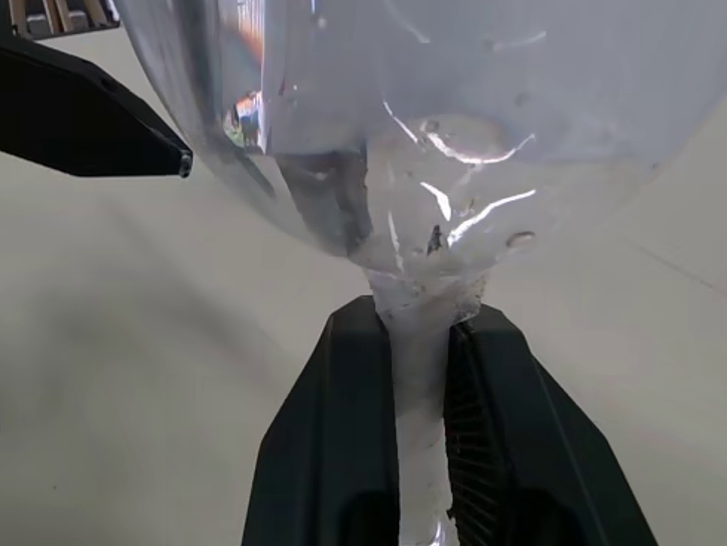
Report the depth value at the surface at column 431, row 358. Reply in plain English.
The surface at column 431, row 358 appears at a camera distance of 8.2 cm.
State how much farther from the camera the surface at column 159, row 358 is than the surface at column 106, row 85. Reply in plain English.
The front-to-back separation from the surface at column 106, row 85 back to the surface at column 159, row 358 is 4.7 cm.
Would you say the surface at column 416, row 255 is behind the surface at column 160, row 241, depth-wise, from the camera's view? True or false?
false
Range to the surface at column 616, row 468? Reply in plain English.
The estimated depth of the surface at column 616, row 468 from the camera is 6.4 cm.
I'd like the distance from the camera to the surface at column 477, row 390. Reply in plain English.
In this image, the depth of the surface at column 477, row 390 is roughly 7.1 cm.
